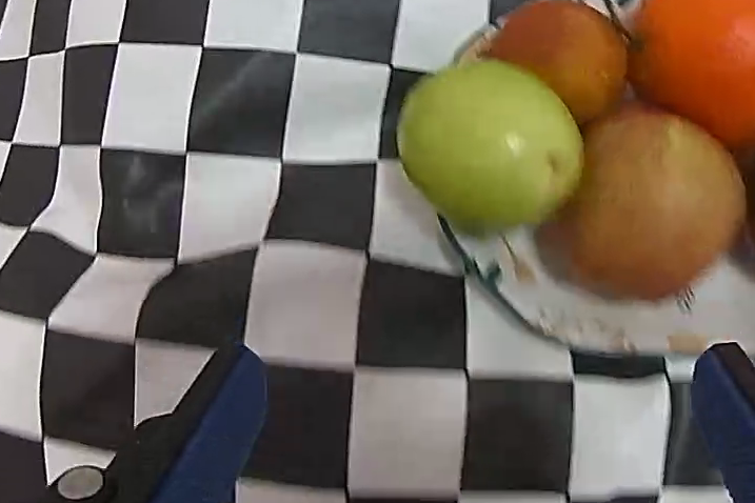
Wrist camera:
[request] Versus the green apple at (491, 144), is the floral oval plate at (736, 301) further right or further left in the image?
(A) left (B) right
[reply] B
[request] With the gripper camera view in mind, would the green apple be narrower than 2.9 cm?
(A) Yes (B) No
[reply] B
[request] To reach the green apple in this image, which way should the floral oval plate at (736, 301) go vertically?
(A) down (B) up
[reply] B
